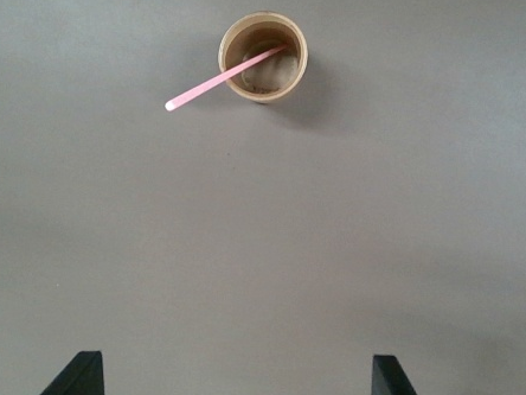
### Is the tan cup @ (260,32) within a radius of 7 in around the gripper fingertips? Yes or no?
No

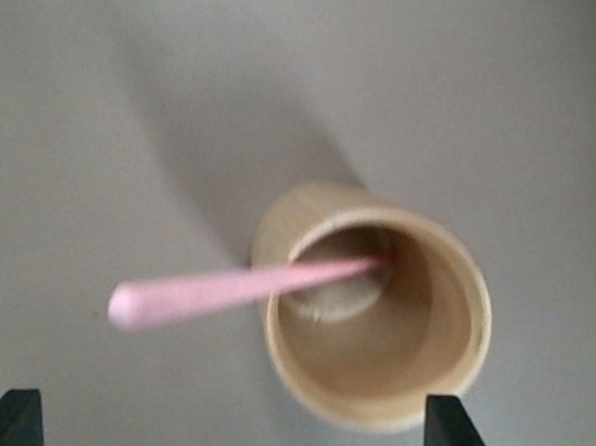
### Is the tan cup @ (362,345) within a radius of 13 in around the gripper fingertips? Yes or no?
Yes

